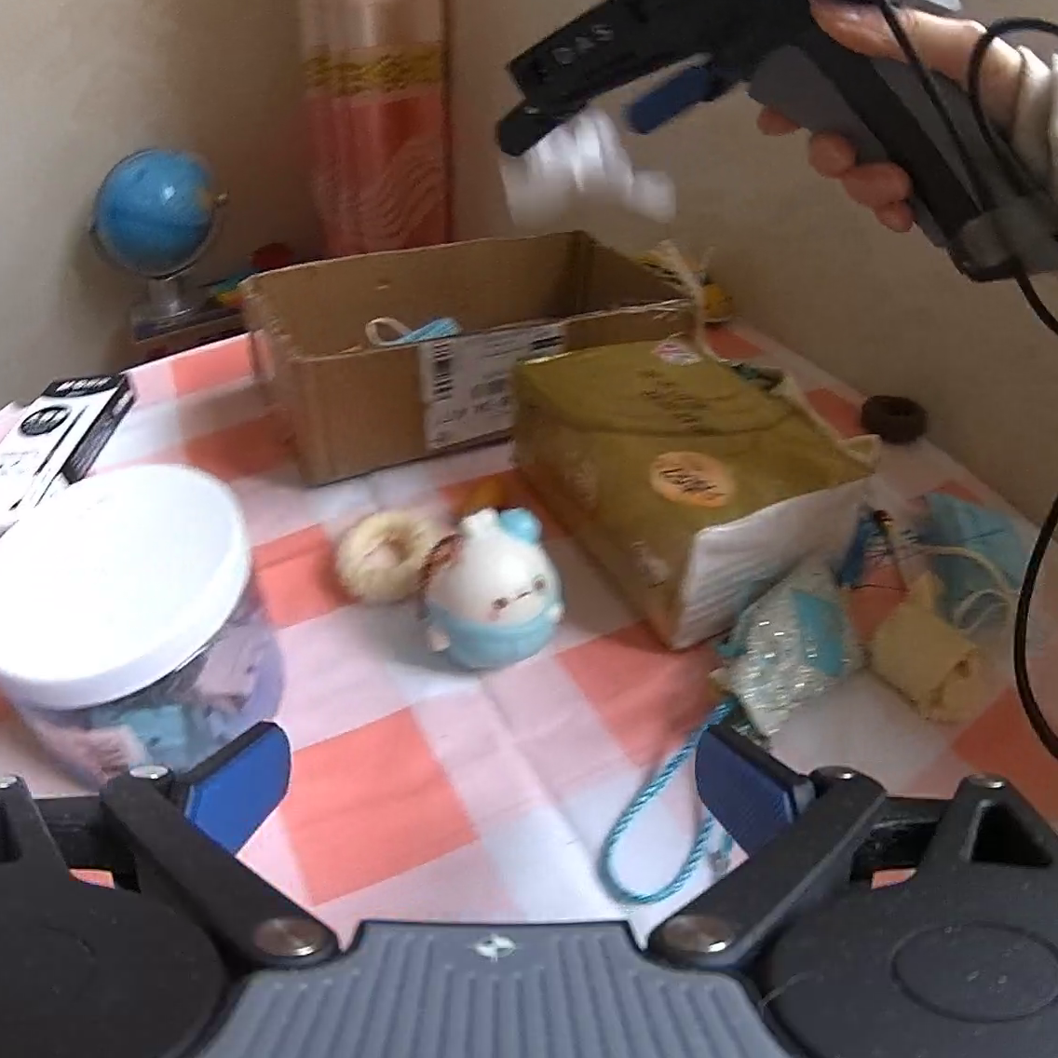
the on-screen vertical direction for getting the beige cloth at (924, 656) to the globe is up
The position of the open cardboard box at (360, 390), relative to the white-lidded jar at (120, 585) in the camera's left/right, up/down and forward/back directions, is 50 millimeters right, 84 millimeters up and 116 millimeters forward.
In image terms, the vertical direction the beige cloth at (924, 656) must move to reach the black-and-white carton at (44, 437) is up.
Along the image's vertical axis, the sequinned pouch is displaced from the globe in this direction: down.
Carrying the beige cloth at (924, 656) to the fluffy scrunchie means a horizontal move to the left in the frame.
